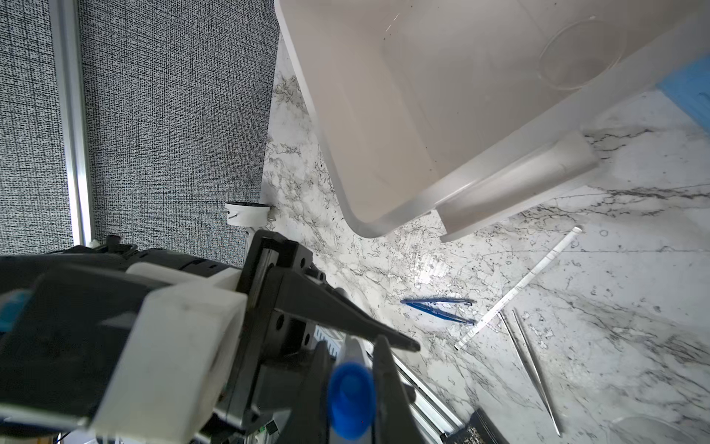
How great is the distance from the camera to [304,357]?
14.4 cm

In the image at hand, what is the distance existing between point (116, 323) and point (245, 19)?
79.3 cm

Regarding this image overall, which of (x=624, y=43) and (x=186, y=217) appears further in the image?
(x=186, y=217)

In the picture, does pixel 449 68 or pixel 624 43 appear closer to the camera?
pixel 624 43

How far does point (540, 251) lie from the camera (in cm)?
26.3

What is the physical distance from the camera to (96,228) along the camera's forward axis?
1.930ft

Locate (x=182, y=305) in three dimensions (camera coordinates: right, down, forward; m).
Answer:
(-0.041, 0.022, 0.062)

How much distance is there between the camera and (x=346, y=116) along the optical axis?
0.28 metres

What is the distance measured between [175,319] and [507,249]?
0.32 m

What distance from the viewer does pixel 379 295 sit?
0.43m

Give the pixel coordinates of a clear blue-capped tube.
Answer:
[351,400]

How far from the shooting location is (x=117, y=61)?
0.52m

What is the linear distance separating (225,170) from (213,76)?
0.23 meters

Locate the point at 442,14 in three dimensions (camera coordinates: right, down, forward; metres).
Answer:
(0.129, -0.245, 0.327)

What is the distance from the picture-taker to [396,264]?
1.310ft

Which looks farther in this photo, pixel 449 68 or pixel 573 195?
pixel 449 68

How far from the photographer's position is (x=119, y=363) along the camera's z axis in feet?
0.18

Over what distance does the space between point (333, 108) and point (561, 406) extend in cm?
37.7
